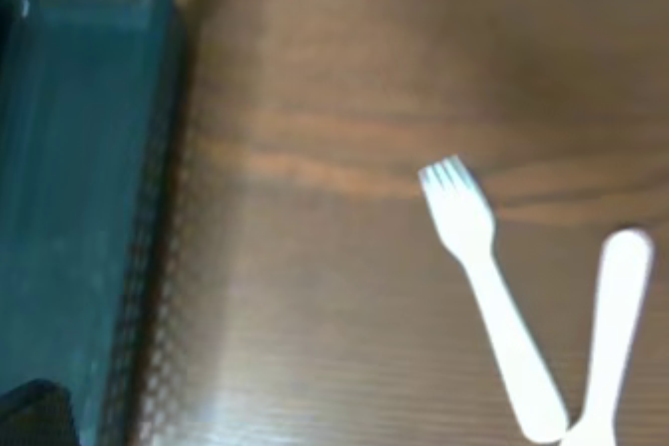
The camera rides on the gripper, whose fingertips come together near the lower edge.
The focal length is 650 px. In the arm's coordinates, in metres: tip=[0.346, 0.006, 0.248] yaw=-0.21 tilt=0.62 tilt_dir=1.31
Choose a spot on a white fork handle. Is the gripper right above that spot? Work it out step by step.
White fork handle: at (526, 375)
Where the gripper would land: (356, 358)
Gap right in the picture: about 0.093 m
Gap up in the picture: about -0.009 m
Picture right, in the arm's axes = (cos(yaw), sin(yaw)) = (cos(-0.21), sin(-0.21)) = (0.978, -0.208)
Picture up, in the arm's axes = (-sin(yaw), cos(yaw)) = (0.208, 0.978)
Move = gap right * picture right + gap up * picture up = 0.093 * (0.978, -0.208) + (-0.009) * (0.208, 0.978) = (0.089, -0.028) m
Goal = tip + move = (0.346, 0.006) + (0.089, -0.028) = (0.435, -0.022) m
Length of the move = sqrt(0.089^2 + (-0.028)^2) = 0.093 m
Lined up (within 0.02 m)? 0.093 >= 0.02, so no
